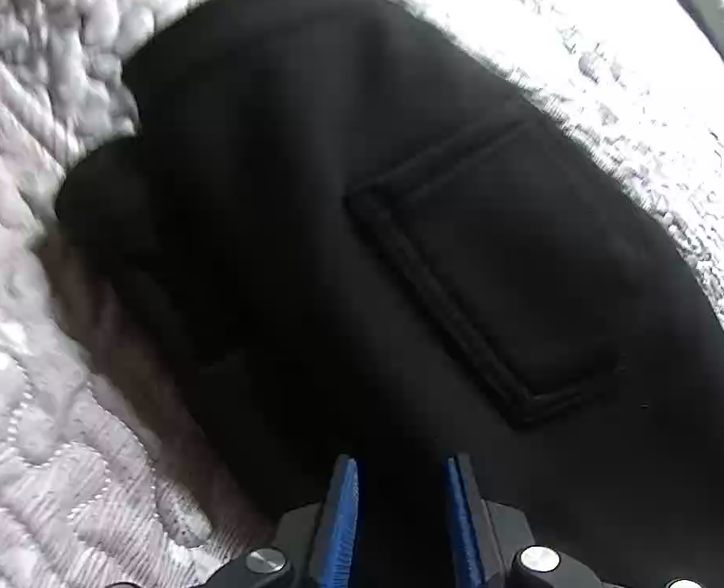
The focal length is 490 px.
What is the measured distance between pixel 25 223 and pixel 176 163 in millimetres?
66

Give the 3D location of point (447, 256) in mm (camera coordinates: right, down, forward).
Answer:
(25, -11, 143)

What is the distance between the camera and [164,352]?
141mm

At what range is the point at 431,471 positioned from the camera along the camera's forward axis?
0.127 meters

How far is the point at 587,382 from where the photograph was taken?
0.497 ft

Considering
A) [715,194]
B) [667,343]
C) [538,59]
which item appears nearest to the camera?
[667,343]

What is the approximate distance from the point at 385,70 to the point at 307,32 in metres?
0.029

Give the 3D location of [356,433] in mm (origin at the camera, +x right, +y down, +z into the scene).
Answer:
(-2, 39, 132)

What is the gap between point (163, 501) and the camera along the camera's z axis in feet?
0.409

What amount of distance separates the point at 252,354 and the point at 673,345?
0.152 metres

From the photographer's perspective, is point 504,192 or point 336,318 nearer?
point 336,318

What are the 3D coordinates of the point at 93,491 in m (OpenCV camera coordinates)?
(-0.076, 0.052, 0.113)

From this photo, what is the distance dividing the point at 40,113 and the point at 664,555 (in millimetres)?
305

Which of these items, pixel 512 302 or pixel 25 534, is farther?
pixel 512 302

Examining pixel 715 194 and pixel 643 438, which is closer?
pixel 643 438

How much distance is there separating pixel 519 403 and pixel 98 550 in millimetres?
131

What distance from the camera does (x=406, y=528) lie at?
0.132m

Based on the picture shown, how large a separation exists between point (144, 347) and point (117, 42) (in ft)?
0.484

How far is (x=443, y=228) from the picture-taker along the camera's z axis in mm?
145

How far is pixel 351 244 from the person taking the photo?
13.4cm

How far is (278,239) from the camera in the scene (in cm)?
13.0

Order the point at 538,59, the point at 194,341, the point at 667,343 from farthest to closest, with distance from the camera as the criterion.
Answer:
1. the point at 538,59
2. the point at 667,343
3. the point at 194,341

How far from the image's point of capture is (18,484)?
97 millimetres
